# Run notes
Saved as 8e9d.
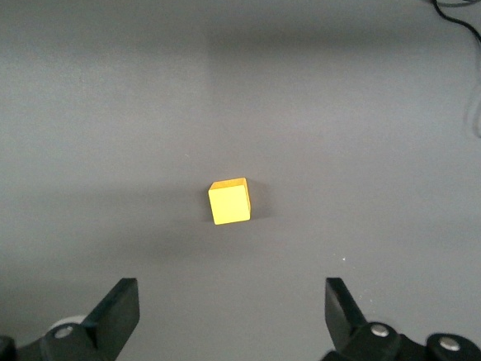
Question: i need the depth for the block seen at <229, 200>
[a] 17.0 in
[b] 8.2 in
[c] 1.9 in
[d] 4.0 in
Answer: [a]

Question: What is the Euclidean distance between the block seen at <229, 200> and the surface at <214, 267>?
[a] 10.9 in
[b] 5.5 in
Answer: [b]

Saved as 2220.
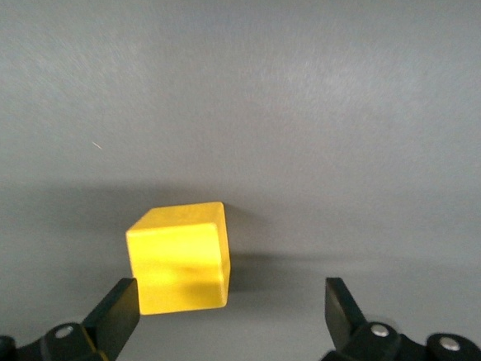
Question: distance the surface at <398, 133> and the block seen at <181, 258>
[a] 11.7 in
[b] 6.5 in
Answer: [b]

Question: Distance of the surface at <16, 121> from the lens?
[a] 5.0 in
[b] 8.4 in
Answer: [b]

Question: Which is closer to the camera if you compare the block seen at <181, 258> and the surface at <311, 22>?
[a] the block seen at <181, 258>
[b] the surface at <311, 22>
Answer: [a]

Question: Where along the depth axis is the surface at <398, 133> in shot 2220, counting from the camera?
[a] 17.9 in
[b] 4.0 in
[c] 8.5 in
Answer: [c]

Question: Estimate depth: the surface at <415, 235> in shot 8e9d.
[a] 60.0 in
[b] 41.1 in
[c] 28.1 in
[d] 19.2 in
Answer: [d]

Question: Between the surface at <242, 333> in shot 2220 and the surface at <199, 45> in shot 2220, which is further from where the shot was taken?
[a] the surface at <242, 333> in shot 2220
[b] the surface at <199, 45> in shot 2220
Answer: [a]

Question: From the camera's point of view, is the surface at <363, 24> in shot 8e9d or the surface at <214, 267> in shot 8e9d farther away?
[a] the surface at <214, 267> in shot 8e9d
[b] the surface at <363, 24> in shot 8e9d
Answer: [a]

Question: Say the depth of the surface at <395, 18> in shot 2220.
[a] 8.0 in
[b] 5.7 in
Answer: [a]

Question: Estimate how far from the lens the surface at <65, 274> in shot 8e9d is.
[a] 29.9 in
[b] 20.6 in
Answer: [b]

